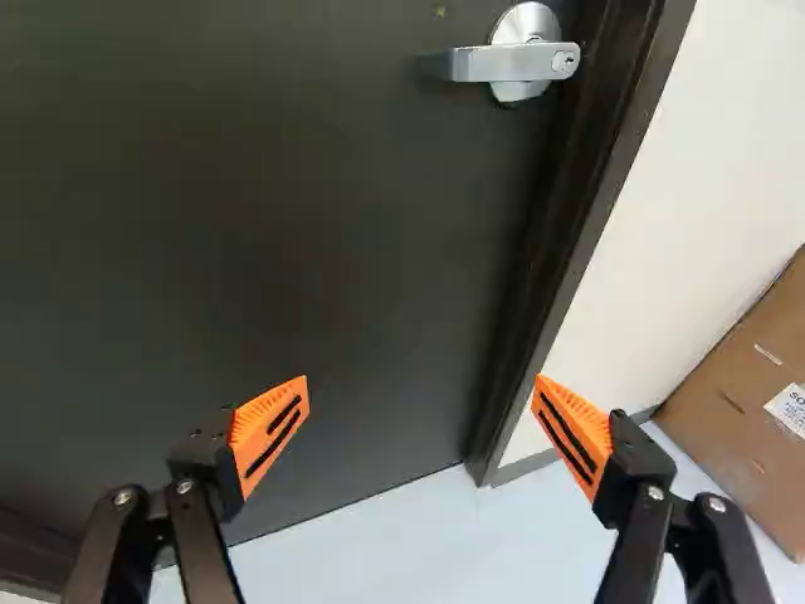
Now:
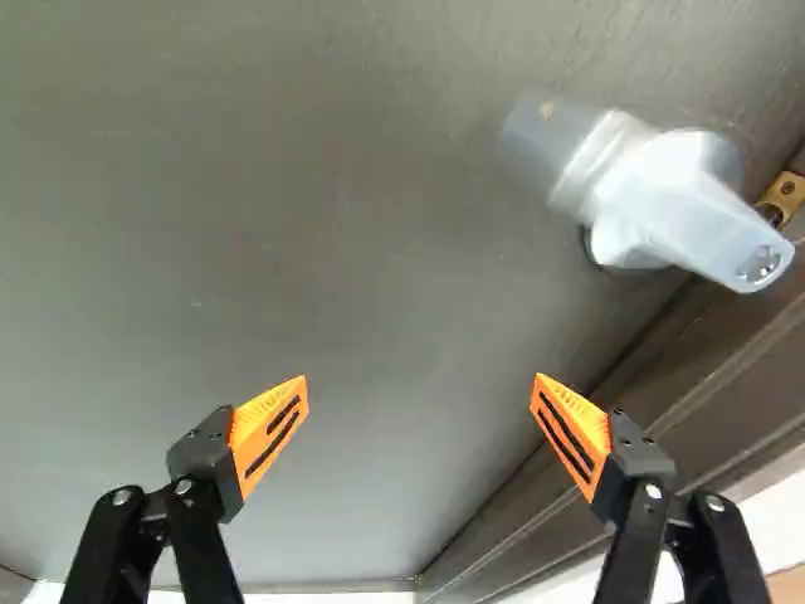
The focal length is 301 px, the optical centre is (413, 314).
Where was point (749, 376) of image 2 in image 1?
[583, 131]
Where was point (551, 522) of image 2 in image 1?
[527, 303]
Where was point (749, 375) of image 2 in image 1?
[583, 130]
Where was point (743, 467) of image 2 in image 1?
[596, 179]
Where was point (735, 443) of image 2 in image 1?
[588, 170]
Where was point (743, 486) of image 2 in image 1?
[600, 190]
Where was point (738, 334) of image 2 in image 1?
[572, 112]
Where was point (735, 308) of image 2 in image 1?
[567, 100]
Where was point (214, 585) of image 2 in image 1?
on the gripper
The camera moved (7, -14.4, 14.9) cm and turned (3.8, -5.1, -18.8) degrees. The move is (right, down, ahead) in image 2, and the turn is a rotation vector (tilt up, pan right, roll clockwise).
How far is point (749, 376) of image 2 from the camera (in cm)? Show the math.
Same point in image 1: (583, 131)
Lens distortion: too large to triangulate
Estimated depth ≈ 17.4 cm
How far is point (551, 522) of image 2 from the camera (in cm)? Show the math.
Same point in image 1: (527, 303)
Lens distortion: small
Corrected for the turn = (527, 303) rotated by (-3.8, 5.1, 18.8) degrees = (553, 366)
Shift in y = 366 − 522 = -156 px
Pixels from centre = 366 − 314 = 52 px
Depth = (focal length × move down − pixels from centre × move ahead) / shift = (301 × (-14.4) − 52 × 14.9) / (-156) = (-4334.4 − 774.8) / (-156) = -5109.2 / (-156) = 32.8 cm
